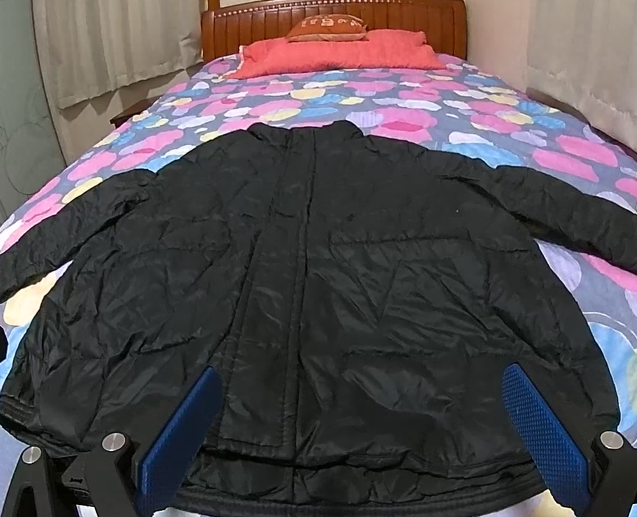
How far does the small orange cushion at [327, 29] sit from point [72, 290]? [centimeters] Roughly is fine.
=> I get 149 centimeters.
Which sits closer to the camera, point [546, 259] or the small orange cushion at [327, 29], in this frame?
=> That's point [546, 259].
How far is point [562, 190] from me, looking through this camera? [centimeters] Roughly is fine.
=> Roughly 37 centimeters.
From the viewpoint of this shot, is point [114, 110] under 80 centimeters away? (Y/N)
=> N.
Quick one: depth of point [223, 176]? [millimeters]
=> It's roughly 488 millimeters from the lens.
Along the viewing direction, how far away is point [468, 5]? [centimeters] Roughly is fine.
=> 140 centimeters, roughly.
